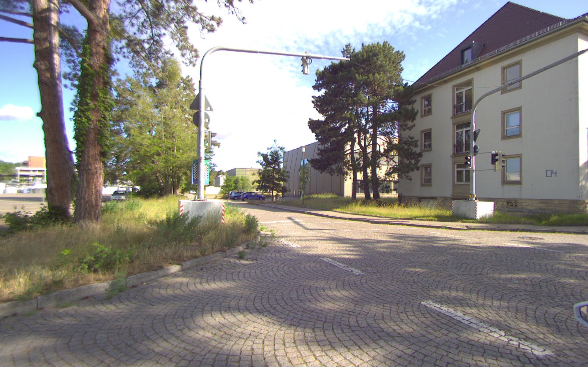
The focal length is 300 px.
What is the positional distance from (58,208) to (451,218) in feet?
55.1

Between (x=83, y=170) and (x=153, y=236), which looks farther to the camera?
(x=83, y=170)

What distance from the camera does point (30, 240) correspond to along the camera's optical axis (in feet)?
22.2

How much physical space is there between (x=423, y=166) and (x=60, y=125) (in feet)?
101

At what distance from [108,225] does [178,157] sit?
2868cm

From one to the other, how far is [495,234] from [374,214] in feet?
25.5

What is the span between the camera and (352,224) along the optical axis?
12.7m

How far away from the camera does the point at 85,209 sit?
8728 millimetres

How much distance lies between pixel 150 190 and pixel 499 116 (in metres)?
38.9

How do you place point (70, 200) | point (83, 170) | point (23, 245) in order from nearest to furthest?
point (23, 245)
point (83, 170)
point (70, 200)

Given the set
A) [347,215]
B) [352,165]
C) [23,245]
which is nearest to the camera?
[23,245]

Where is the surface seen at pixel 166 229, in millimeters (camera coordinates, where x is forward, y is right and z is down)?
(8300, -3565, 1171)

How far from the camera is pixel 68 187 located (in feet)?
30.9

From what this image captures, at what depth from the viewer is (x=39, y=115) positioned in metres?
9.30

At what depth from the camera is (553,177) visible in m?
20.7

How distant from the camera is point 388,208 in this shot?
61.9ft

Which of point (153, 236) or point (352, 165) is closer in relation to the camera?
point (153, 236)

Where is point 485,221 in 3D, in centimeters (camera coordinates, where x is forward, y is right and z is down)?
(1444, 908, 167)

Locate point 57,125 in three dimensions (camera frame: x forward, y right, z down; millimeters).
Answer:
(9045, -7155, -1730)

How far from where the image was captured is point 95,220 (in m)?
8.91

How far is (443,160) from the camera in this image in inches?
1138

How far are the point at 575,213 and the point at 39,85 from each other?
83.3ft

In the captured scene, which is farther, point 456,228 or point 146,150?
point 146,150
